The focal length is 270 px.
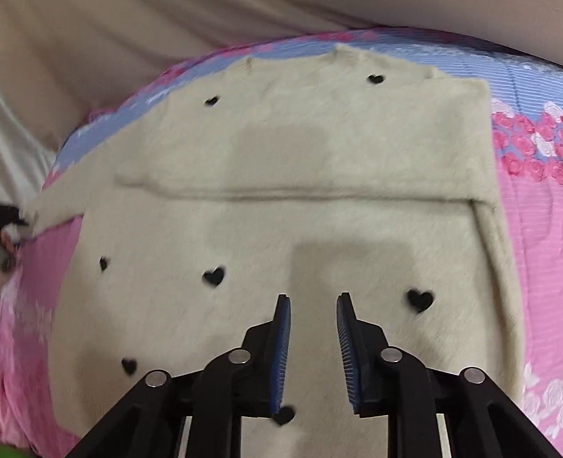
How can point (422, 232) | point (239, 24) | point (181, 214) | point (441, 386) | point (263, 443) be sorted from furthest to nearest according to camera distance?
1. point (239, 24)
2. point (181, 214)
3. point (422, 232)
4. point (263, 443)
5. point (441, 386)

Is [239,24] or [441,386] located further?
[239,24]

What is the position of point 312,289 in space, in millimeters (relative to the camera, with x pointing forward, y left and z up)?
(213, -24, -48)

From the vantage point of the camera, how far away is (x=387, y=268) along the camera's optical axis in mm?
204

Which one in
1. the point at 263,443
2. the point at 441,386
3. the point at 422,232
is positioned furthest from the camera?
the point at 422,232

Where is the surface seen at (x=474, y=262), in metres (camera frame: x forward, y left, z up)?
(0.183, -0.155, -0.026)

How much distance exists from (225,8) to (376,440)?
66.3 cm

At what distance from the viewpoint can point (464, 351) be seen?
6.04 inches

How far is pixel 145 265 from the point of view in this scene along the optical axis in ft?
0.88

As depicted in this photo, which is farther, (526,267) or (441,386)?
(526,267)

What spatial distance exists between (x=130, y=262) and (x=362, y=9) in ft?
1.83

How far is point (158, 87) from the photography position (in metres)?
0.53

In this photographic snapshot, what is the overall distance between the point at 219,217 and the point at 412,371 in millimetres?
234

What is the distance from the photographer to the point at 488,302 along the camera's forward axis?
0.539 ft

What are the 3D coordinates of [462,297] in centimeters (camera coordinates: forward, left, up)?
(17.4, -13.7, -5.2)

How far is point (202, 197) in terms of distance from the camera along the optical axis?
291 millimetres

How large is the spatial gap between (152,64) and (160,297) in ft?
1.85

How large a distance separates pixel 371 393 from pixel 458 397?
2.7 cm

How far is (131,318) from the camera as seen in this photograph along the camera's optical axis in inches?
9.62

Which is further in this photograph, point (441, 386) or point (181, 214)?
point (181, 214)

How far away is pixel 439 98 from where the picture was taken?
280 mm

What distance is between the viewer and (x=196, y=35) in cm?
47.8

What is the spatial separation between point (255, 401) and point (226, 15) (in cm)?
60.7
